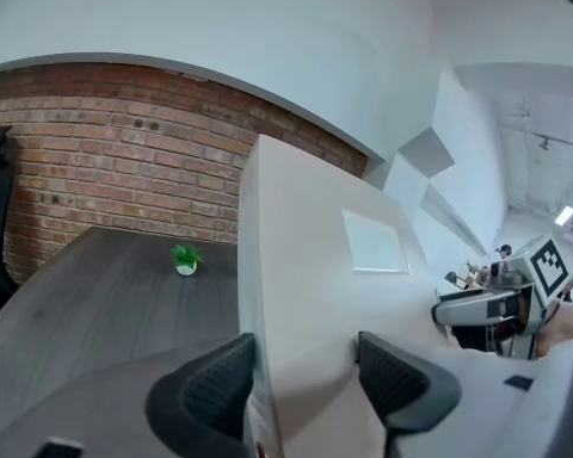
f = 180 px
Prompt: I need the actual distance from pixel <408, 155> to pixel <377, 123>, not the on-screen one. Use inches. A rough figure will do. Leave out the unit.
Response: 10

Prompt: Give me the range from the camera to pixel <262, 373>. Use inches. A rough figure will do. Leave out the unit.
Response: 3

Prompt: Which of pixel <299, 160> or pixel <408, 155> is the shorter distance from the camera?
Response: pixel <299, 160>

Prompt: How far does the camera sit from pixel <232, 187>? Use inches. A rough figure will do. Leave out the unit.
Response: 32

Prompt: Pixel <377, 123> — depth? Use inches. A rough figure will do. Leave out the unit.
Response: 31

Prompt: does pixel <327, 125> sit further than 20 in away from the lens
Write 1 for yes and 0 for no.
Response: 1

